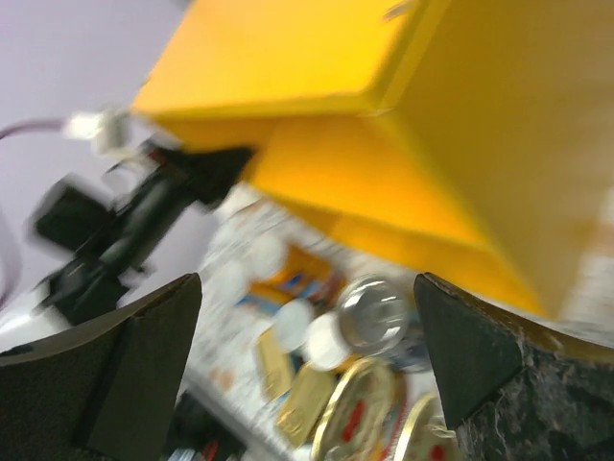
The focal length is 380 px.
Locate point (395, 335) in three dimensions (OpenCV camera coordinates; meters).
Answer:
(0.080, 0.094, 0.351)

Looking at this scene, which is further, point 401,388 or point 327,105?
point 401,388

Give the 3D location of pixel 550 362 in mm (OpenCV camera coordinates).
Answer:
(43, 23, 66)

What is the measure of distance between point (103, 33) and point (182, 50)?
0.522m

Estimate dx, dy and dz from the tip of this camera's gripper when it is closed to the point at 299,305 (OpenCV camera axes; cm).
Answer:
(-1.4, 7.6, 35.5)

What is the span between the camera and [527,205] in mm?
242

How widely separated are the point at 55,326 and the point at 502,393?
0.438 meters

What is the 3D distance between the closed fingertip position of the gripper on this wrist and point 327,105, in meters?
0.073

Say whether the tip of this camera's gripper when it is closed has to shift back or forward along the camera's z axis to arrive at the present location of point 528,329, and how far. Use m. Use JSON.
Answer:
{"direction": "back", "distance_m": 0.062}

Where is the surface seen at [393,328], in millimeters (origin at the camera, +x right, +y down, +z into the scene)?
(79, 89, 355)

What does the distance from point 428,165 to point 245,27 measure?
6.41 inches

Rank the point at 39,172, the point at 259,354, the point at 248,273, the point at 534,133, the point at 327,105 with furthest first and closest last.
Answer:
1. the point at 39,172
2. the point at 259,354
3. the point at 248,273
4. the point at 534,133
5. the point at 327,105

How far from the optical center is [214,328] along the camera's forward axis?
28.67 inches

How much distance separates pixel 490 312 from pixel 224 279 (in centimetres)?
44.9

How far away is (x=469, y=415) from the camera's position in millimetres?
100

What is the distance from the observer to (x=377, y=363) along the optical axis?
419 millimetres

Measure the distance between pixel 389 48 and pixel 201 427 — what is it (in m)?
0.617

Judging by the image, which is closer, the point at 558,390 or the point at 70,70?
the point at 558,390

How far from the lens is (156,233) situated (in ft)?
1.406

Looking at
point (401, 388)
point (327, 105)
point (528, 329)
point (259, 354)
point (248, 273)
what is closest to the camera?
point (528, 329)

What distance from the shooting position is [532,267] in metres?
0.277

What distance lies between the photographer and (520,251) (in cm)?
25.4

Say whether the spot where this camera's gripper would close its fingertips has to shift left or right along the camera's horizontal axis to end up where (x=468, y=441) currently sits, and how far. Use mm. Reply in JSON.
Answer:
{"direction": "right", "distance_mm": 44}

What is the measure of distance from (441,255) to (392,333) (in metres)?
0.151

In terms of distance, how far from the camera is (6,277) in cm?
66.2

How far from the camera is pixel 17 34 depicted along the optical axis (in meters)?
0.633
